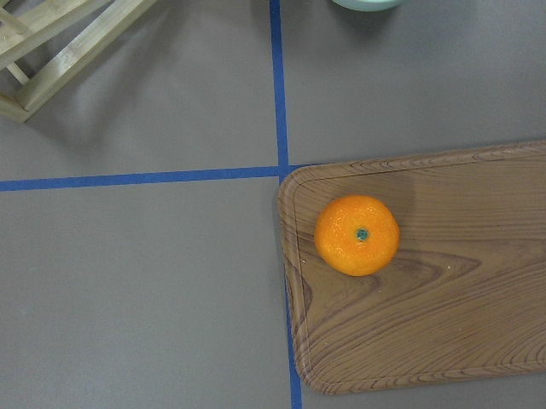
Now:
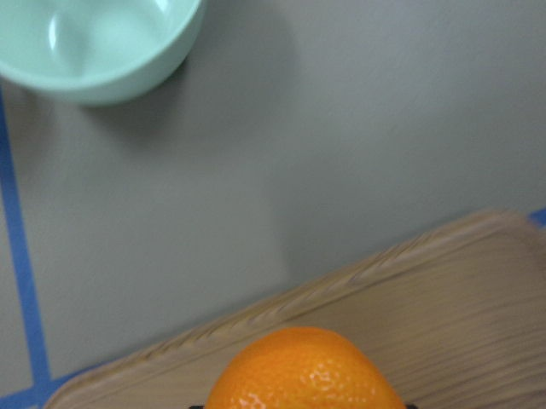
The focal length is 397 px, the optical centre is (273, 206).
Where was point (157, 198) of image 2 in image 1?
[368, 76]
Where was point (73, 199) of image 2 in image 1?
[316, 63]
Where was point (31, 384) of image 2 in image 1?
[277, 165]
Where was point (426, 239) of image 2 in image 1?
[524, 142]
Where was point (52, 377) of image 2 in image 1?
[289, 164]
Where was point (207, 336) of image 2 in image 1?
[386, 162]
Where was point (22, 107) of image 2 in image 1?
out of view
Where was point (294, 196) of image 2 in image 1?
[452, 96]
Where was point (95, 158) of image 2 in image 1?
[334, 40]
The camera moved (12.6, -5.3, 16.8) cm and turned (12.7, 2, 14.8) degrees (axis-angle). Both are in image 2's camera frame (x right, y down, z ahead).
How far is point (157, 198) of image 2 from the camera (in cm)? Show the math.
In image 1: (368, 76)
Lens distortion: small
Without the rotation = (368, 76) rotated by (-12.7, -2, -14.8) degrees = (326, 151)
Shift in x = 326 − 157 = 169 px
Pixels from centre = 326 − 273 = 53 px
Depth = (focal length × move right − pixels from centre × move ahead) ÷ shift = (397 × 12.6 − 53 × 16.8) ÷ 169 = (5002.2 − 890.4) ÷ 169 = 4111.8 ÷ 169 = 24.3 cm
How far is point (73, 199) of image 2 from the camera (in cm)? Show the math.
In image 1: (316, 63)
Lens distortion: small
Without the rotation = (316, 63) rotated by (-12.7, -2, -14.8) degrees = (275, 152)
Shift in x = 275 − 73 = 202 px
Pixels from centre = 275 − 273 = 2 px
Depth = (focal length × move right − pixels from centre × move ahead) ÷ shift = (397 × 12.6 − 2 × 16.8) ÷ 202 = (5002.2 − 33.6) ÷ 202 = 4968.6 ÷ 202 = 24.6 cm
